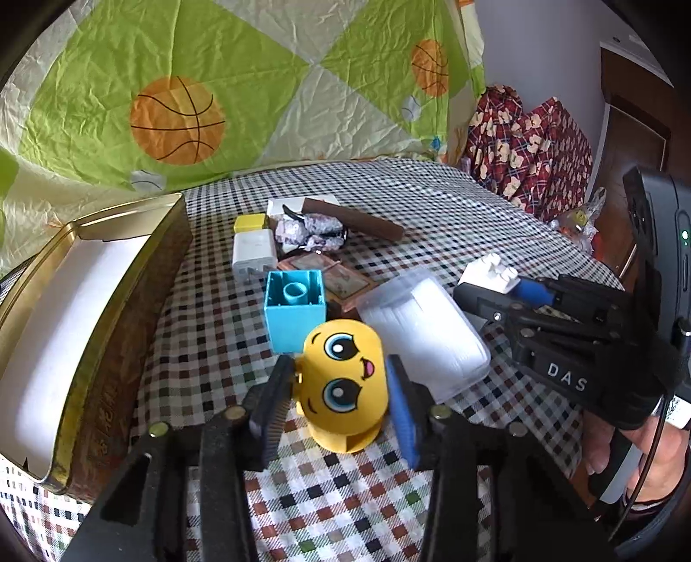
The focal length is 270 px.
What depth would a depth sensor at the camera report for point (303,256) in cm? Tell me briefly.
Approximately 21.0 cm.

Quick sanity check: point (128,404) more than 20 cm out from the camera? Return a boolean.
False

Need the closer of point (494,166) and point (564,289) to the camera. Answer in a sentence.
It looks like point (564,289) is nearer.

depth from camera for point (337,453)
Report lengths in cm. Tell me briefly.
Somewhere near 11.4 cm.

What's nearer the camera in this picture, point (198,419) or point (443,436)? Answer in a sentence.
The nearer one is point (443,436).

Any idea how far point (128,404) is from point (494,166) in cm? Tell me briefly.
About 91.5 cm.

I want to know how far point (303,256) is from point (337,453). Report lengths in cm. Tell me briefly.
14.8 cm or so.

